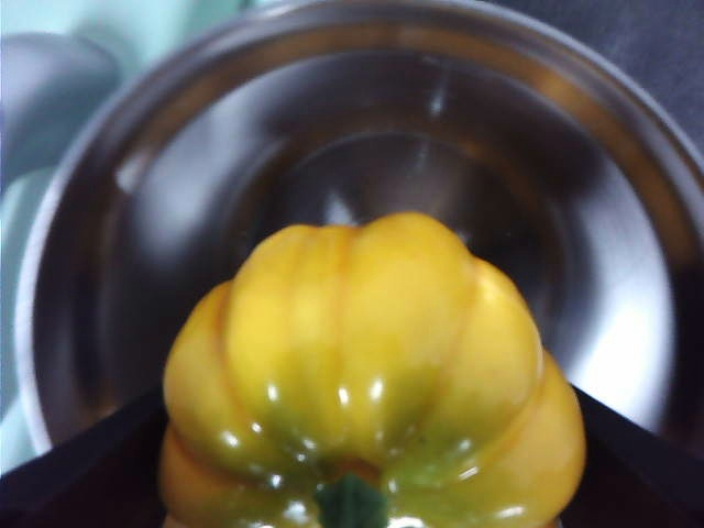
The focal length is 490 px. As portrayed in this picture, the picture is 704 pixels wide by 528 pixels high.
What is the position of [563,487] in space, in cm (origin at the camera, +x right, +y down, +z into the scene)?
(3.2, 3.6, 7.9)

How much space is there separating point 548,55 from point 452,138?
4.0cm

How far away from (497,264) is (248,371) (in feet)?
0.41

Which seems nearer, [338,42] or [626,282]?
[338,42]

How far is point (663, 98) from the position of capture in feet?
0.71

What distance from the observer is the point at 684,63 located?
21.5 cm

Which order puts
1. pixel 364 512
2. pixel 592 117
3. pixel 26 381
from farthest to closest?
pixel 592 117 → pixel 26 381 → pixel 364 512

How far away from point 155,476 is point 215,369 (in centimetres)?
3.1

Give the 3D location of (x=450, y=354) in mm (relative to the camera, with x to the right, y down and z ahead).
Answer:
(14, 14, 77)

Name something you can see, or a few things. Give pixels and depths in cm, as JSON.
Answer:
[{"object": "pumpkin", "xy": [369, 364], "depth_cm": 7.4}]

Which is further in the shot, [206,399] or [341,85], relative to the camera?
[341,85]

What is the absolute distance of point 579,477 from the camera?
0.266 feet

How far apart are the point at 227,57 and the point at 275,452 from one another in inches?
3.98

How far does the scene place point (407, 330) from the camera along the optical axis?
7.6 centimetres

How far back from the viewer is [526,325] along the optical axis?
0.282 ft

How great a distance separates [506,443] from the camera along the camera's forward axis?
0.08 metres

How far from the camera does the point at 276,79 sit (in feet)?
0.46

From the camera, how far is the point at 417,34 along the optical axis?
13.6cm
